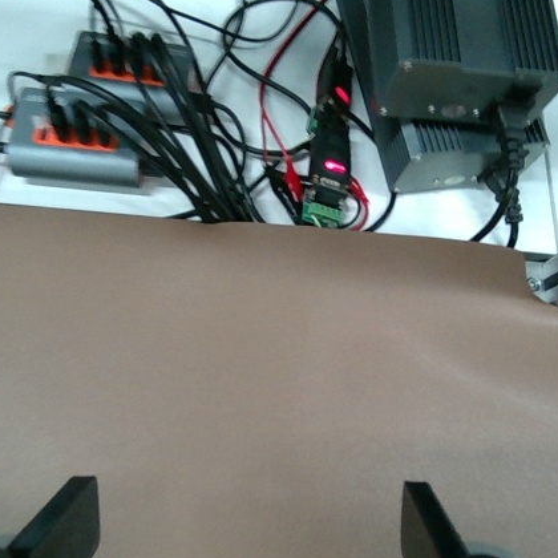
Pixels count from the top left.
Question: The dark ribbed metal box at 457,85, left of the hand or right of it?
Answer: right

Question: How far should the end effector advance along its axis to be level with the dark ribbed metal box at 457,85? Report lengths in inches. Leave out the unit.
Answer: 8.8

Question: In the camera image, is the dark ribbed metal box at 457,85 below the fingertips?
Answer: no

